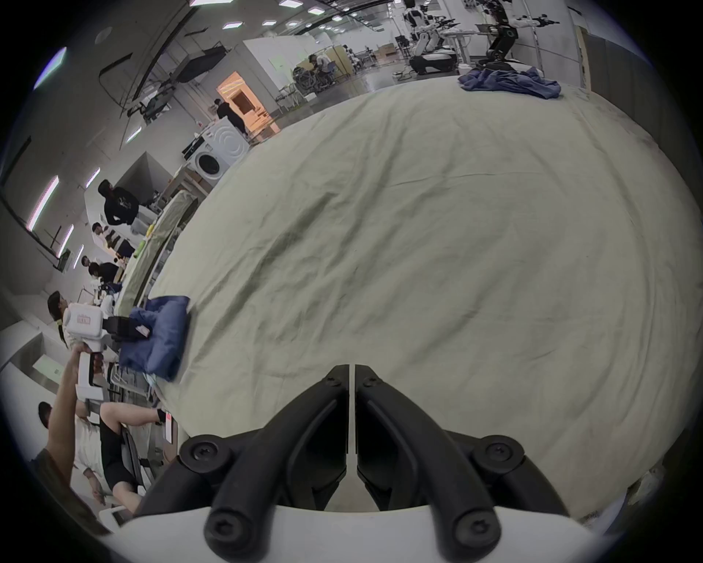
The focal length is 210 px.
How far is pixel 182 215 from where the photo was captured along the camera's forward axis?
49.91 inches

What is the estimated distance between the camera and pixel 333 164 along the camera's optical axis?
1.127ft

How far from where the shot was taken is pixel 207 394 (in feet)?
0.663

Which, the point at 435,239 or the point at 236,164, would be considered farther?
the point at 236,164

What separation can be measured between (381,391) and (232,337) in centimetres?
22.3

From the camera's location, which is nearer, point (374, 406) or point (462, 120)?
point (374, 406)

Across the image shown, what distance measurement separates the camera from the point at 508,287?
133mm

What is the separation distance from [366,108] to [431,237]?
1.891ft

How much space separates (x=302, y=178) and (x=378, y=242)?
0.832ft

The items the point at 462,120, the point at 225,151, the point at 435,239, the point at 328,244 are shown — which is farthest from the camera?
the point at 225,151

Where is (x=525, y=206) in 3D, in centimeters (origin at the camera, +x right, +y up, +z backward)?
(17.8, 7.7, -15.5)

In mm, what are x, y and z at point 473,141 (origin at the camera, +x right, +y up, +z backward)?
(186, 213, -233)

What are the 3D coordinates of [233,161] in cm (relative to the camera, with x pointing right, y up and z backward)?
(-151.9, 155.1, -210.7)

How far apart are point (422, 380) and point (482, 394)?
4.4 cm

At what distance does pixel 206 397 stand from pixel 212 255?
0.297 m

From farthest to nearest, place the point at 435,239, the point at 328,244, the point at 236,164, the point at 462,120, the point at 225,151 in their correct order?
the point at 225,151
the point at 236,164
the point at 462,120
the point at 328,244
the point at 435,239

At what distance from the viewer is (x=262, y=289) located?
0.811 feet

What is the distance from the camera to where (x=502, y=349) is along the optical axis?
11.6 centimetres

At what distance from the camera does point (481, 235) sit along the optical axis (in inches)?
6.44

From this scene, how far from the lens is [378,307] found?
17.4cm

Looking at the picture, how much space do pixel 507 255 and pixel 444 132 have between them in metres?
0.264

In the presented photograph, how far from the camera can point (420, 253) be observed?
0.182 meters

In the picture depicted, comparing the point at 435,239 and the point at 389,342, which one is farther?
the point at 435,239
